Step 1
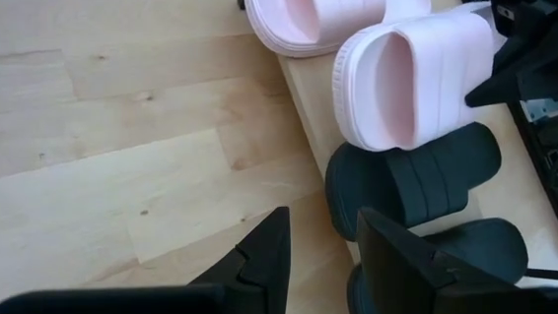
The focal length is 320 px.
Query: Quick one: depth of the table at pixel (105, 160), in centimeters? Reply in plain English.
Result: Roughly 26.1 centimeters.
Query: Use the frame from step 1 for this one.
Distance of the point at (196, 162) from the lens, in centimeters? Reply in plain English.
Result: The point at (196, 162) sits about 29.2 centimeters away.
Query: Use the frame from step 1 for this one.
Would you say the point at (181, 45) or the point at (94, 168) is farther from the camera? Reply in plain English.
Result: I think the point at (181, 45).
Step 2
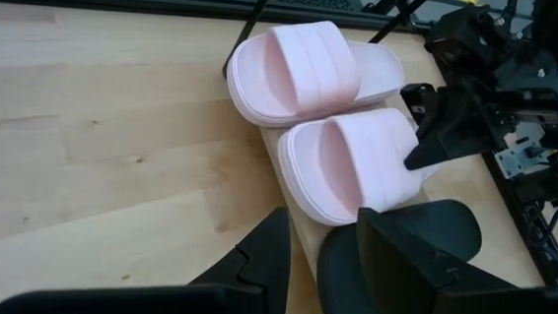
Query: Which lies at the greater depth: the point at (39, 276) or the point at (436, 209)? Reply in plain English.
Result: The point at (436, 209).
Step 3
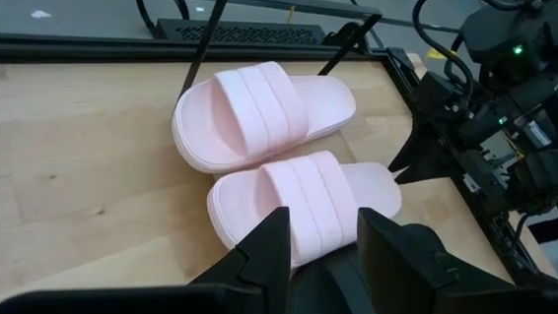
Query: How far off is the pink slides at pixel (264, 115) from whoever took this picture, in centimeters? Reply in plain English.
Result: I'd say 31.0 centimeters.
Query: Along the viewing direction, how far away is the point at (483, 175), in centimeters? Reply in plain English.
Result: Estimated at 30.6 centimeters.
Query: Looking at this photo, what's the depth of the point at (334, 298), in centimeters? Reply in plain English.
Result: Close to 28.2 centimeters.
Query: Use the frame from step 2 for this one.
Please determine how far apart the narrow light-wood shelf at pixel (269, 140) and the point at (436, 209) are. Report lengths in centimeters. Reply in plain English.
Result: I'd say 19.5 centimeters.
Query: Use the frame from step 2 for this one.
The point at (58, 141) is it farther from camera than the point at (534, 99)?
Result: yes
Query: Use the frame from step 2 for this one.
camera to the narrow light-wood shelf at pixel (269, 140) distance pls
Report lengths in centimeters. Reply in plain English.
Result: That's 31.5 centimeters.
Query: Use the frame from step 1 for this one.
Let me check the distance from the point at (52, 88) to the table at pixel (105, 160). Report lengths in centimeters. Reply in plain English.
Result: ~7.0 centimeters
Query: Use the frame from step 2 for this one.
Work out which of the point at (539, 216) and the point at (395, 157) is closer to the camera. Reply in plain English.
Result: The point at (395, 157), by the look of it.
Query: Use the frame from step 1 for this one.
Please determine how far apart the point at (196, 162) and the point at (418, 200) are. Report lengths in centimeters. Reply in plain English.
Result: About 19.7 centimeters, straight-line.
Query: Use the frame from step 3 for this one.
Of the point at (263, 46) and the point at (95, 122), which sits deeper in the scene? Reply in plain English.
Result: The point at (263, 46) is the farther one.
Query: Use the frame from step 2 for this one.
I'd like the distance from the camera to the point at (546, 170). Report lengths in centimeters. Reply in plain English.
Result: Depth: 53.0 centimeters.
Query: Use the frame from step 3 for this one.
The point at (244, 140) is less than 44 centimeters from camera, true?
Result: yes
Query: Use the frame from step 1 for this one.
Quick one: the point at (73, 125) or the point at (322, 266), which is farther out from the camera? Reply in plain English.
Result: The point at (322, 266) is farther.
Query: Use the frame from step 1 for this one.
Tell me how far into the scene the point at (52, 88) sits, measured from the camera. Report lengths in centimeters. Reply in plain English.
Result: I'd estimate 25.9 centimeters.
